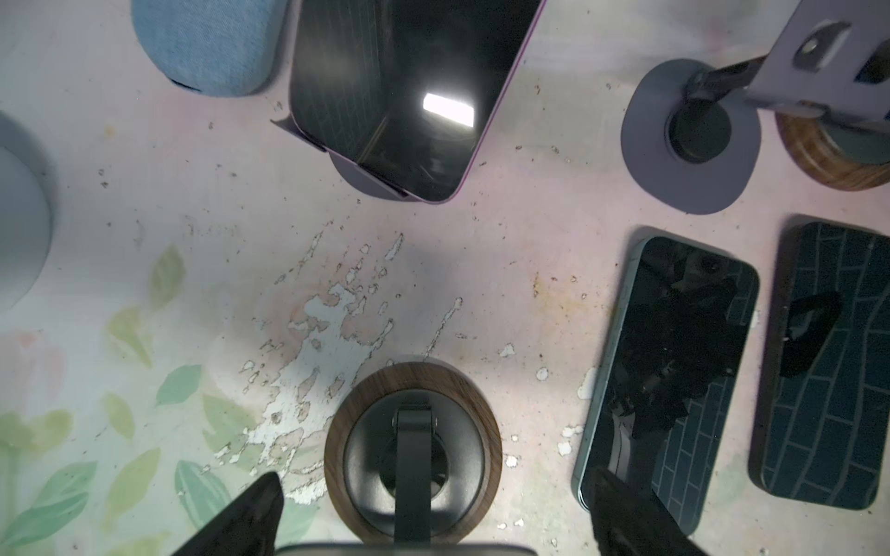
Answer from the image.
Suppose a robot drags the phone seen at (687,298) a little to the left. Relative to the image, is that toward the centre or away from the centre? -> toward the centre
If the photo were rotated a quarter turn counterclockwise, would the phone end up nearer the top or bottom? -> top
